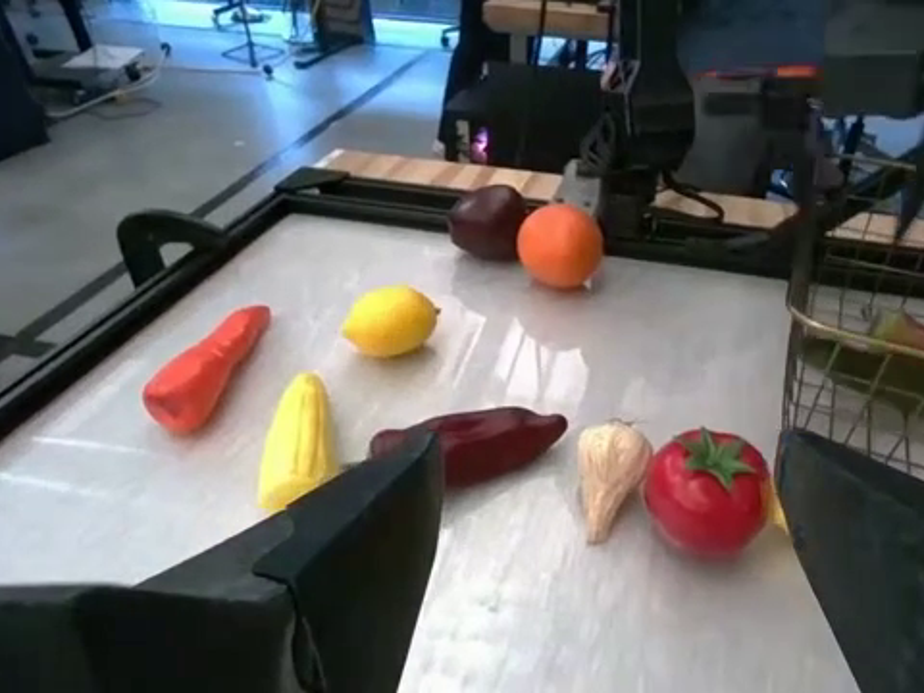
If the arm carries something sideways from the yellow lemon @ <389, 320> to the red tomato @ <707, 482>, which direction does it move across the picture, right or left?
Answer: right
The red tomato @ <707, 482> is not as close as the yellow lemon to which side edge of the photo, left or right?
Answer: left
